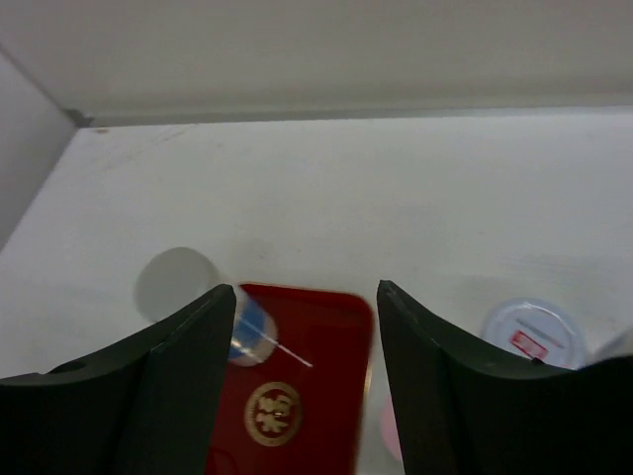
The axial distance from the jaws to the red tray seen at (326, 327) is 4 inches.
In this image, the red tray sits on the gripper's right.
